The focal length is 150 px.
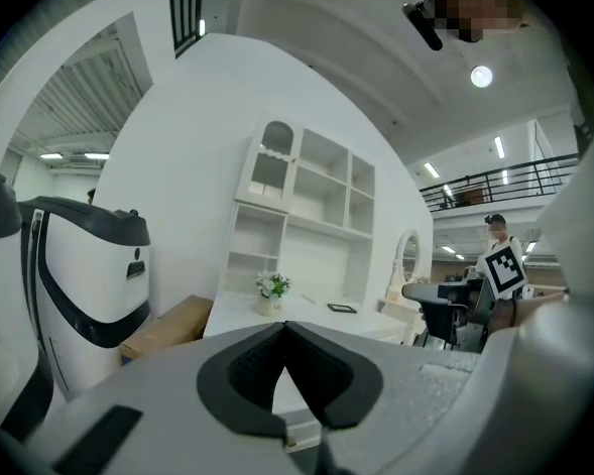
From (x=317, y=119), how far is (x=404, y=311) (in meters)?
2.005

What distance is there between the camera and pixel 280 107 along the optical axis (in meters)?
1.155

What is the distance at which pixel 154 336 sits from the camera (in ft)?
1.033

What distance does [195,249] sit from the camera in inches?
33.26

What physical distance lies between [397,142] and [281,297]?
6.129 meters

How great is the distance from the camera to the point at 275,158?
0.834 m

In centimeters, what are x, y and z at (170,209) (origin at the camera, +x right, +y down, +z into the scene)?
(-81.2, -19.3, 79.7)

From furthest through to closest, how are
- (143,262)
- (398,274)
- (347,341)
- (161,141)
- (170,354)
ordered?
1. (398,274)
2. (161,141)
3. (143,262)
4. (347,341)
5. (170,354)

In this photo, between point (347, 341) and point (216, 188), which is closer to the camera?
point (347, 341)

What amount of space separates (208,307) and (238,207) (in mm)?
571

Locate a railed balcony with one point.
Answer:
[508,182]

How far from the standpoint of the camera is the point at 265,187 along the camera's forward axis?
799mm

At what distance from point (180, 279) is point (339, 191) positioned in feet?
4.161

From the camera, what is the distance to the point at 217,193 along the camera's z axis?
3.025 ft

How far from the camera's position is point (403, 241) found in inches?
64.80

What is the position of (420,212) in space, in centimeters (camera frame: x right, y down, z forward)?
(187.8, -39.6, 199.7)

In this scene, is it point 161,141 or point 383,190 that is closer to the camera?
point 161,141

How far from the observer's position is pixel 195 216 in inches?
33.76
